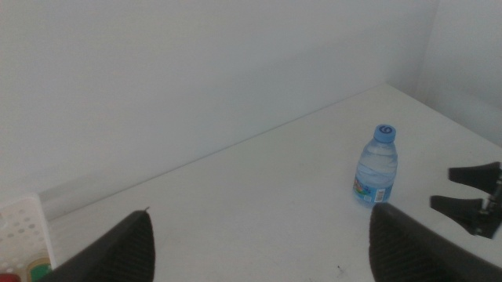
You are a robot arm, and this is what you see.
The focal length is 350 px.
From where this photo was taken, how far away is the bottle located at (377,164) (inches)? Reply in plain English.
The camera sees the bottle located at (377,164) at a depth of 22 inches.
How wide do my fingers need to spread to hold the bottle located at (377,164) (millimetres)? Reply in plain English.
A grasp on the bottle located at (377,164) requires a jaw opening of about 60 millimetres.
